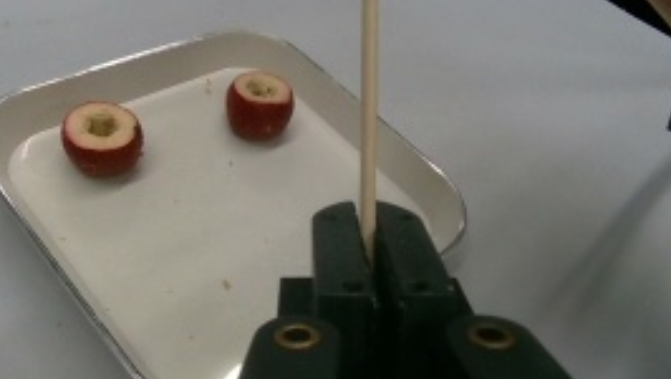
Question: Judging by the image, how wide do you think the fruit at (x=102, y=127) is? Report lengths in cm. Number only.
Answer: 2.8

